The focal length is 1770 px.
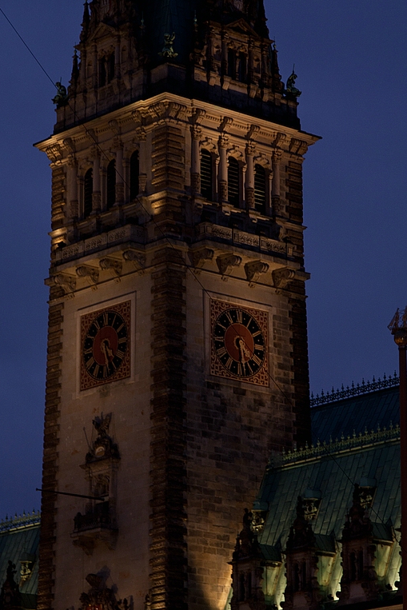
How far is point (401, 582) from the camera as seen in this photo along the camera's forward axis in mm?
76935

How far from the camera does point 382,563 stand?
7856cm

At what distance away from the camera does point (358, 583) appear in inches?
3078

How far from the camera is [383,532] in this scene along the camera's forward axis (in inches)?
3130

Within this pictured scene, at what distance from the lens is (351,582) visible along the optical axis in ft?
258

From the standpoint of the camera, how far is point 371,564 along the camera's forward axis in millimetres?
77992

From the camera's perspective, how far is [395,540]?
260 feet
